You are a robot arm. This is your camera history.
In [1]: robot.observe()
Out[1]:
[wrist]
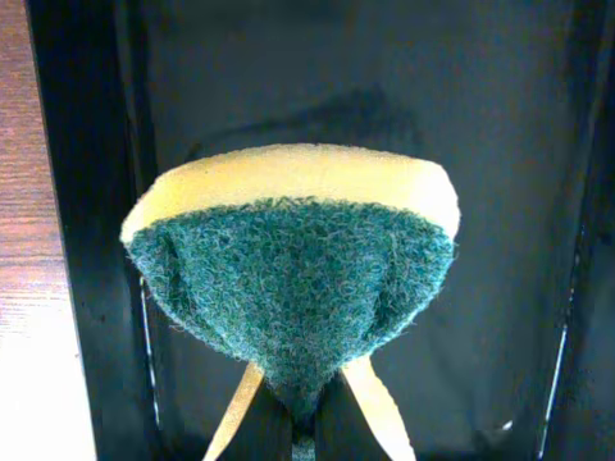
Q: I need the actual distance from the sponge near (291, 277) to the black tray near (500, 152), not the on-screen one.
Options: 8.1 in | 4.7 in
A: 4.7 in
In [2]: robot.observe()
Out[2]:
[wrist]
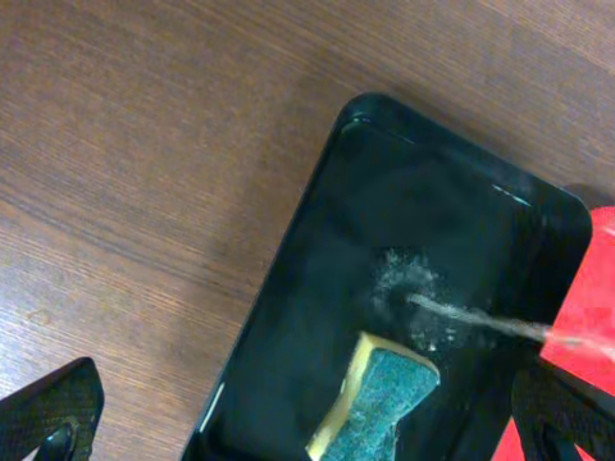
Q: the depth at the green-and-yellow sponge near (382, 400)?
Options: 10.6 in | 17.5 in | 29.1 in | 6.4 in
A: 10.6 in
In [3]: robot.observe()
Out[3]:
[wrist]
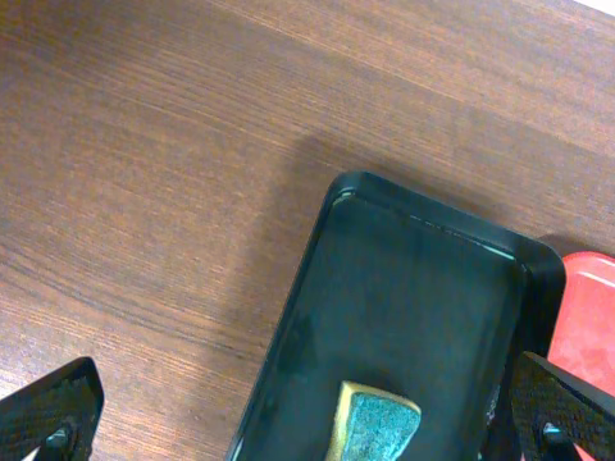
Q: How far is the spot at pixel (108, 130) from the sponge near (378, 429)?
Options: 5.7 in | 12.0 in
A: 12.0 in
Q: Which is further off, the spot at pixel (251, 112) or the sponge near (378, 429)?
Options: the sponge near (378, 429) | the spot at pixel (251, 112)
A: the spot at pixel (251, 112)
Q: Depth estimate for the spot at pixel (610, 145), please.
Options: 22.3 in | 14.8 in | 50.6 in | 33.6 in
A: 14.8 in
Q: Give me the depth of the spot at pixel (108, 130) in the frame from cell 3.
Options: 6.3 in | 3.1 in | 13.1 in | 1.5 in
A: 13.1 in
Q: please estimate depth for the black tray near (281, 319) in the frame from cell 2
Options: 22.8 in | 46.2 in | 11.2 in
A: 11.2 in
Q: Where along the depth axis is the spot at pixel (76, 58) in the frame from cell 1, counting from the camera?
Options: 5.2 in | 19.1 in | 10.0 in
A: 5.2 in
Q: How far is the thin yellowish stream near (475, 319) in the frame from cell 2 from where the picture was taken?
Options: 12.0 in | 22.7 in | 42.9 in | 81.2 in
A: 12.0 in
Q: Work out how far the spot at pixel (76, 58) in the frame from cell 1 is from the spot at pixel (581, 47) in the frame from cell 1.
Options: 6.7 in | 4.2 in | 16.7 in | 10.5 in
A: 6.7 in
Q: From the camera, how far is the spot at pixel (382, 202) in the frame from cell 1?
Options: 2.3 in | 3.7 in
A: 2.3 in
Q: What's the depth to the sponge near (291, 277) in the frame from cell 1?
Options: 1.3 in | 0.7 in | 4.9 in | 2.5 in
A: 2.5 in
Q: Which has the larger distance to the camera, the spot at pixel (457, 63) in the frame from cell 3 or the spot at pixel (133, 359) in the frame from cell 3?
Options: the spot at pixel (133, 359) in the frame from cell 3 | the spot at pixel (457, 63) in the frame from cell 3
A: the spot at pixel (457, 63) in the frame from cell 3
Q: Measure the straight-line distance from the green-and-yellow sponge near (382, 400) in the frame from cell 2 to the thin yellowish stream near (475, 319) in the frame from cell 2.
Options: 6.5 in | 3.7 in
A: 3.7 in
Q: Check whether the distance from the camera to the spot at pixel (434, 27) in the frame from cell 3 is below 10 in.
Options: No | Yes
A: No
